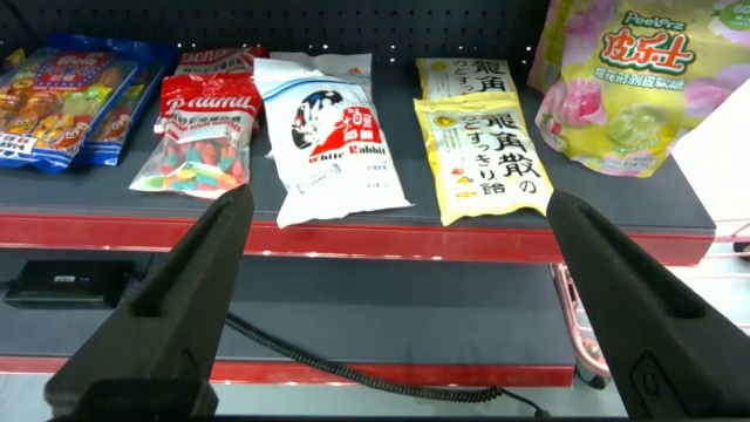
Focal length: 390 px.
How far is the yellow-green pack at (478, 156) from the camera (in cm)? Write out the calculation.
Physical size ≈ 10.4 cm
Endpoints: (431, 168), (532, 144)
Apparent size = √((532 - 431)² + (168 - 144)²) = 104 px
Distance = focal length × physical size / apparent size = 390 × 10.4 / 104 = 39.0 cm
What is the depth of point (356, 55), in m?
0.443
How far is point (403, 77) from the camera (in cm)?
45.9
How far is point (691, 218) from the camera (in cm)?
35.0
